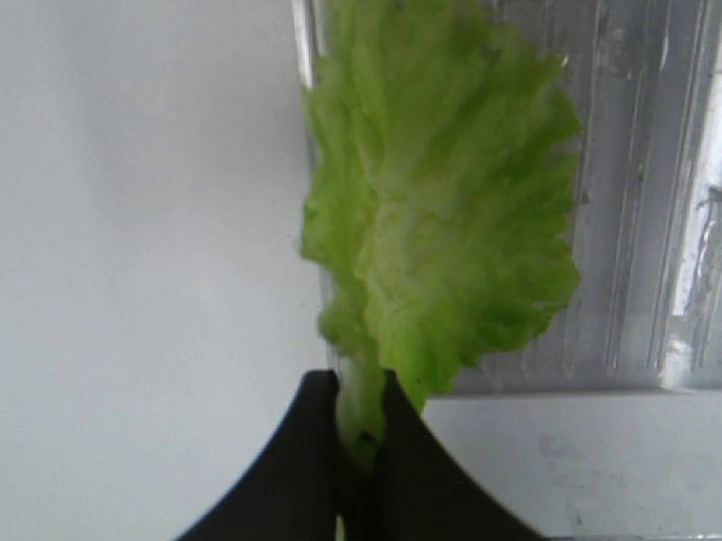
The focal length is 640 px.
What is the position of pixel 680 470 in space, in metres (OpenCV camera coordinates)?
(0.095, 0.059, 0.196)

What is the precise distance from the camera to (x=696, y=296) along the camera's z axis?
0.169 m

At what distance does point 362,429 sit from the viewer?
97 millimetres

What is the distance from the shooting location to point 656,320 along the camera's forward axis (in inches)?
6.79

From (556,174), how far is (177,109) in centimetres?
9.0

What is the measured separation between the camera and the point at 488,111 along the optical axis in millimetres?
137

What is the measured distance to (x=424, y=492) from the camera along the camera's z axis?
0.079 m

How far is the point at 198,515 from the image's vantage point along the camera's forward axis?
8.26 inches

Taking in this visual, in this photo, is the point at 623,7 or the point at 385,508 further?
the point at 623,7

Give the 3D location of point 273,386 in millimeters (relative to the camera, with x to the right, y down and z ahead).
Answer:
(-26, 34, 186)

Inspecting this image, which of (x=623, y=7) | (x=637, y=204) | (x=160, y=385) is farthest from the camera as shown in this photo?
(x=160, y=385)

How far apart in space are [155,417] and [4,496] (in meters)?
0.062

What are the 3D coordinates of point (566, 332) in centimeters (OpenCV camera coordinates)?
(5.5, 1.7, 17.4)

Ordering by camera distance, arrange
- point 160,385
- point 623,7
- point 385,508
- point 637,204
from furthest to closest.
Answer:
point 160,385, point 637,204, point 623,7, point 385,508

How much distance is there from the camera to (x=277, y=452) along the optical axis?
0.290ft

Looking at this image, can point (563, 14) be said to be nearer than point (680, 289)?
Yes

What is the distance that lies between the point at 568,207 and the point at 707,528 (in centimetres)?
12.4

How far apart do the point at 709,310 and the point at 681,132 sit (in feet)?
0.165

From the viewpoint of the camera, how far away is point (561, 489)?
200 mm

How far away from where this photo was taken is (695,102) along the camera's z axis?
0.147 m

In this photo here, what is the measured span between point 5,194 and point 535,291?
0.135 meters

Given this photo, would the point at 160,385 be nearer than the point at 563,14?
No
